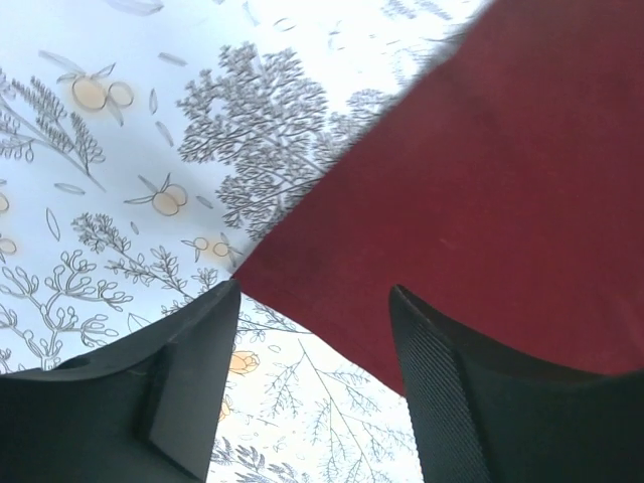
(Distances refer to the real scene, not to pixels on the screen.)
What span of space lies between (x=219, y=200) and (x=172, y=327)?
0.255ft

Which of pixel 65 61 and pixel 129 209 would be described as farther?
pixel 129 209

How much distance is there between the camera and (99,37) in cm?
13.4

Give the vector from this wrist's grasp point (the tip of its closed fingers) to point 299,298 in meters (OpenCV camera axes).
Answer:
(-0.006, 0.008, 0.042)

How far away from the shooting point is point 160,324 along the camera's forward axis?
0.331ft

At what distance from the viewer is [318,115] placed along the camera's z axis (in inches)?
6.03

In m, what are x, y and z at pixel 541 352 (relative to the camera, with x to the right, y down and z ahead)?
(0.132, 0.062, 0.227)

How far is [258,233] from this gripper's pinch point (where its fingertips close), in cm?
4.1

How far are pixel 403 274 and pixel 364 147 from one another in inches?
2.60

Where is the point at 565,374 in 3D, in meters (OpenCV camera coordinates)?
(0.044, 0.023, 0.068)

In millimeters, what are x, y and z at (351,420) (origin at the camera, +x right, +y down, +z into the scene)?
(23, 105, 237)

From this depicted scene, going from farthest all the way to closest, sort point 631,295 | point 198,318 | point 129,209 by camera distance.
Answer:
1. point 631,295
2. point 129,209
3. point 198,318

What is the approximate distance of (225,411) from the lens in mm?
222

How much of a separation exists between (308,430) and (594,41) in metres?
0.237

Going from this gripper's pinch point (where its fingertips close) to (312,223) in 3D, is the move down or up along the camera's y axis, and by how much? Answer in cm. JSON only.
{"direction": "up", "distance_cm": 2.7}

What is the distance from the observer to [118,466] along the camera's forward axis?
0.216 feet

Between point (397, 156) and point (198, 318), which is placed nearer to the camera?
point (198, 318)

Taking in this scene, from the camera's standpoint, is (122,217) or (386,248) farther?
(386,248)

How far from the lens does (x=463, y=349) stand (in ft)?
0.276

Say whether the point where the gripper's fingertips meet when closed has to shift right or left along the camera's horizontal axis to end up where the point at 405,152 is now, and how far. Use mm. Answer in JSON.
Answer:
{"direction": "right", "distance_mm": 39}

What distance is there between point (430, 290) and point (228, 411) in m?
0.130

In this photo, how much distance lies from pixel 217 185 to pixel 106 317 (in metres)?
0.086

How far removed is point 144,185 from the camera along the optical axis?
159 mm

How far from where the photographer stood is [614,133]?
6.65 inches

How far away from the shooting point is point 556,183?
0.582 ft

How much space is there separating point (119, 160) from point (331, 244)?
94 mm

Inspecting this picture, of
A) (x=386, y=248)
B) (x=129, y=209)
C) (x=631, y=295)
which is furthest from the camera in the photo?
(x=631, y=295)
